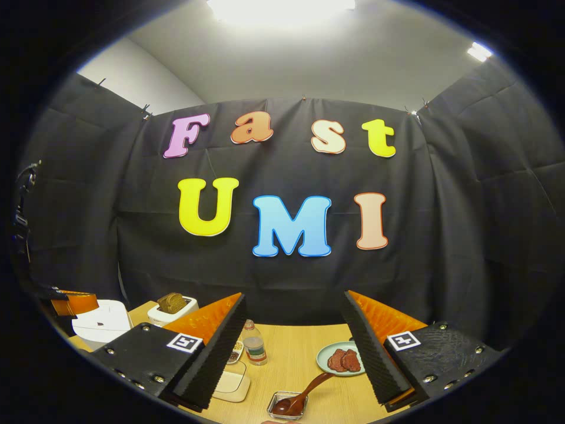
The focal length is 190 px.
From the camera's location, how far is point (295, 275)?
800mm

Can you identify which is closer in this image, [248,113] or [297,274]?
[297,274]

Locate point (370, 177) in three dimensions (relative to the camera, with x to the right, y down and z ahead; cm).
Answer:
(44.7, -20.3, 88.1)

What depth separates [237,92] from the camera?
1941 millimetres

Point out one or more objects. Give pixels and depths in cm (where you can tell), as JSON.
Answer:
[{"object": "flat white box", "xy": [231, 383]}, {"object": "small clear container", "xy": [275, 413]}, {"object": "cooker", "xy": [99, 325]}, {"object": "bottle", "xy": [253, 343], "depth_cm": 40.3}]

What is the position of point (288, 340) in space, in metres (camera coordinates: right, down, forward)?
(0.012, 0.546, 0.560)

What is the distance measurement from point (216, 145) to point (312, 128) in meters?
0.535

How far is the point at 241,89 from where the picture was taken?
1879 mm

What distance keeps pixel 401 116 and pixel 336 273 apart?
123.6cm

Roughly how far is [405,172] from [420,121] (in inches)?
20.51

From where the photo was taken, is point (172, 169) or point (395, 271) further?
point (172, 169)

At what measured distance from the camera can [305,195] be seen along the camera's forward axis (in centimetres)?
87.4

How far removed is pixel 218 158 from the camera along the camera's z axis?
0.918 m

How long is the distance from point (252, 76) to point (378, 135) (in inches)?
69.76

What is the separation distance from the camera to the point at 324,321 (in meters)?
0.743

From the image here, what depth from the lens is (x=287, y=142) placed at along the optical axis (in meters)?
0.933

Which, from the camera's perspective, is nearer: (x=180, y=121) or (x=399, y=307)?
(x=399, y=307)

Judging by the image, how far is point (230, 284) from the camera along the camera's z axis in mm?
805
